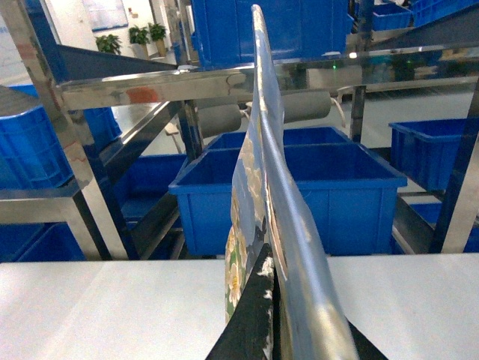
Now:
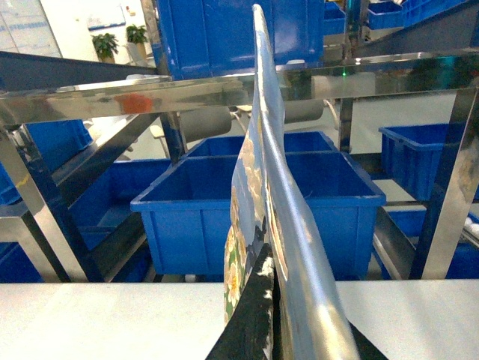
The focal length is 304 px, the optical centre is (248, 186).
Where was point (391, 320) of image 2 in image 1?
[416, 287]
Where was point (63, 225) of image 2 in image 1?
[110, 205]
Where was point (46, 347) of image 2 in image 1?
[100, 314]
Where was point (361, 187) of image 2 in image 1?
[380, 172]
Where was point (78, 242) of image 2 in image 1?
[121, 222]
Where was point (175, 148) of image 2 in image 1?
[192, 143]
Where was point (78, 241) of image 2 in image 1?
[121, 222]
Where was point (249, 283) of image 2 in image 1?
on the gripper
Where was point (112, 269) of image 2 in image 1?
[145, 252]
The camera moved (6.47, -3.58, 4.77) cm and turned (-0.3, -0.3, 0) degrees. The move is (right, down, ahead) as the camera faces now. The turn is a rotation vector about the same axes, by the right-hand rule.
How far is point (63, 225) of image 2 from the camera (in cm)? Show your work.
In image 1: (110, 205)
Lens distortion: small
Without the rotation = (110, 205) rotated by (0.3, 0.3, 0) degrees = (112, 203)
Disparity in x = 112 − 63 = 49 px
Pixels from centre = 112 − 248 = -136 px
Depth = (focal length × move right − pixels from centre × move ahead) ÷ disparity = (304 × 6.47 − (-136) × 4.77) ÷ 49 = (1966.88 − (-648.72)) ÷ 49 = 2615.6 ÷ 49 = 53.4 cm
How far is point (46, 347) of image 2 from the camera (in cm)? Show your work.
In image 1: (100, 314)
Lens distortion: small
Without the rotation = (100, 314) rotated by (0.3, 0.3, 0) degrees = (102, 312)
Disparity in x = 102 − 46 = 56 px
Pixels from centre = 102 − 248 = -146 px
Depth = (focal length × move right − pixels from centre × move ahead) ÷ disparity = (304 × 6.47 − (-146) × 4.77) ÷ 56 = (1966.88 − (-696.42)) ÷ 56 = 2663.3 ÷ 56 = 47.6 cm
